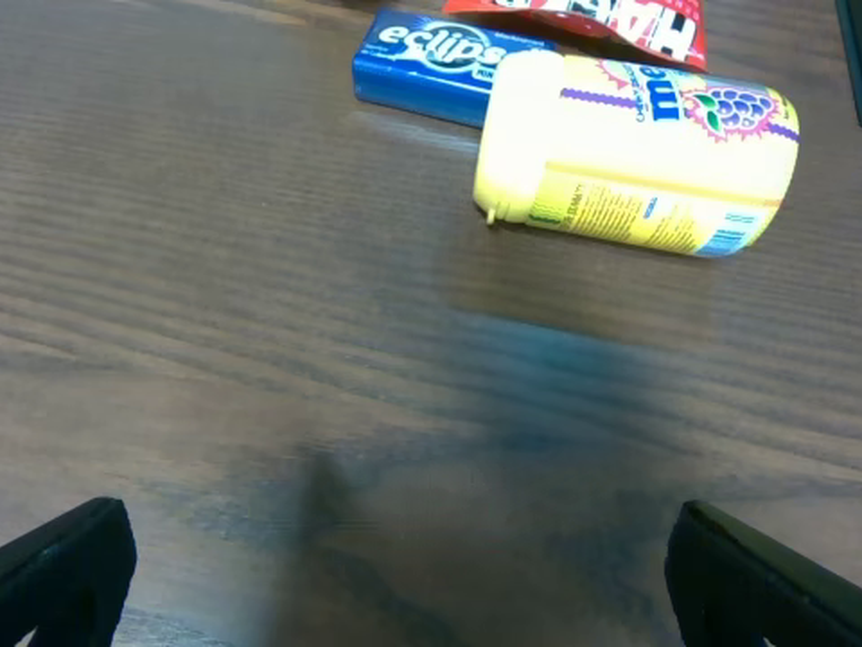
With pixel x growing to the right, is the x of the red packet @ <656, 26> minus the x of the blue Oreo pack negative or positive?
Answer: positive
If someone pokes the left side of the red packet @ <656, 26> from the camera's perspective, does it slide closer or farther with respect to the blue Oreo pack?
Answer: farther
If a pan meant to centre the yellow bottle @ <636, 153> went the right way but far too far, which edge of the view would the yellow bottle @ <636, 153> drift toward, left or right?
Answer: left
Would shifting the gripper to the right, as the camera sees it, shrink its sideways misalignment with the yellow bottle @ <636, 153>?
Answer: yes
